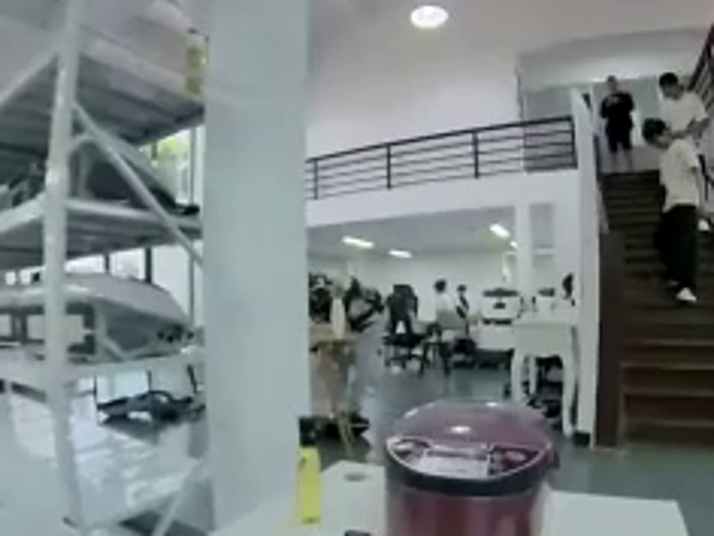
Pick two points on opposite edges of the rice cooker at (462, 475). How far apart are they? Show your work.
Real span ≈ 21.7 cm
Opposite edges: (384, 462), (545, 490)
Span in pixels = √((545 - 384)² + (490 - 462)²) = 163 px
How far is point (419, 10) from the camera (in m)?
5.811
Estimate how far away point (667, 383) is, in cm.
273.2
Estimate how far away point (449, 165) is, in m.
7.057
